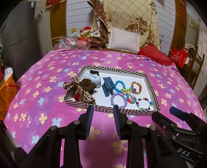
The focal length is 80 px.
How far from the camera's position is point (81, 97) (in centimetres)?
24.0

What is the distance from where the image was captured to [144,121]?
225 mm

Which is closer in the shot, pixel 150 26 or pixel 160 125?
pixel 160 125

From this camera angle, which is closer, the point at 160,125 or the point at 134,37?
the point at 160,125

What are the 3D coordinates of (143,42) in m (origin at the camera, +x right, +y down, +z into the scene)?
(0.554, -0.622, 0.882)

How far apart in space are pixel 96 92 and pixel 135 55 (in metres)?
0.55

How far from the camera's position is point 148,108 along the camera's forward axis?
10.08 inches

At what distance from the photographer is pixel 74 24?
2.906ft

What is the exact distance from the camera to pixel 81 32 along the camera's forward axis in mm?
904

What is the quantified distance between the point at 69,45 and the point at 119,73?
2.621ft

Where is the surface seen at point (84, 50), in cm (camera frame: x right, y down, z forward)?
(-19.1, -36.9, 72.7)

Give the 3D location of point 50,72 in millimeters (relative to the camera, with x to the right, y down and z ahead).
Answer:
(-335, -91, 418)

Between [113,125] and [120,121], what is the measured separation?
0.16 metres

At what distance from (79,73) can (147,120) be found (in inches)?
13.15

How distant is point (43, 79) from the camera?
0.35m

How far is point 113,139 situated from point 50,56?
30.30 inches

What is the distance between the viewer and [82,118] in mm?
88

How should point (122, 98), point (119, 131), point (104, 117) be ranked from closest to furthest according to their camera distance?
point (119, 131)
point (104, 117)
point (122, 98)

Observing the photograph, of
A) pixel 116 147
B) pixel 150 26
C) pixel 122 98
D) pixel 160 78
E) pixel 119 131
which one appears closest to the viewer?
pixel 119 131

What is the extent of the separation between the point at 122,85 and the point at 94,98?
13.8cm

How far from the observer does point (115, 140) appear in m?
0.18

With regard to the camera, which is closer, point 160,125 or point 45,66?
point 160,125

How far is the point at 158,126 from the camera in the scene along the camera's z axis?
0.20 meters
